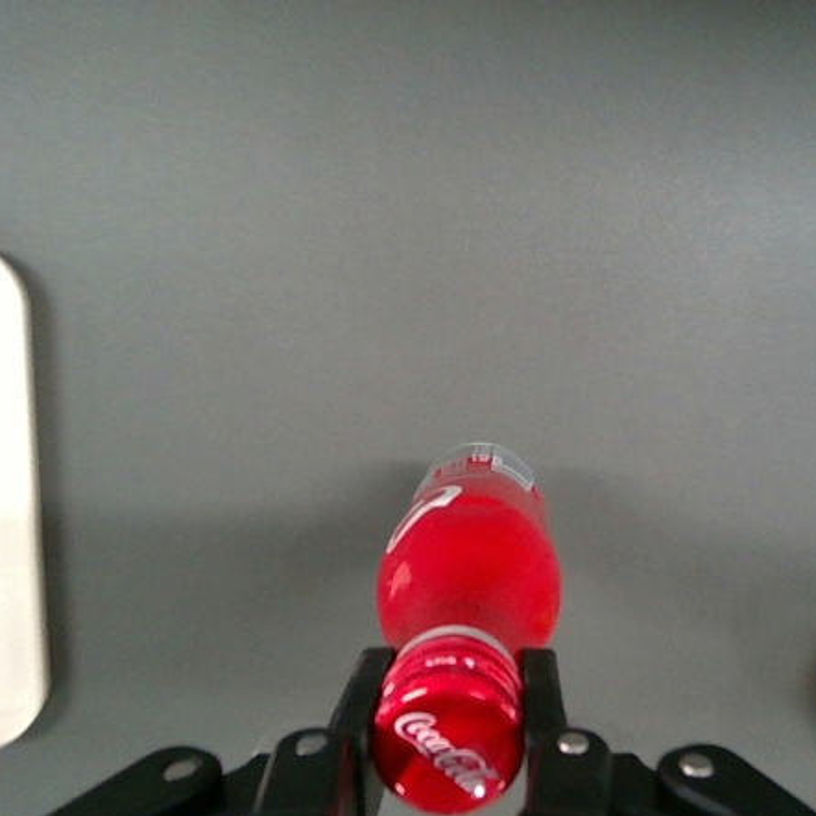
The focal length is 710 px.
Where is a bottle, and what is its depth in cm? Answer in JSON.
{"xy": [471, 567], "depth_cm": 17.8}
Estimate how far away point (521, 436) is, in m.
0.383
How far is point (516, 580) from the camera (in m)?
0.182
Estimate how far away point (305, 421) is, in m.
0.376
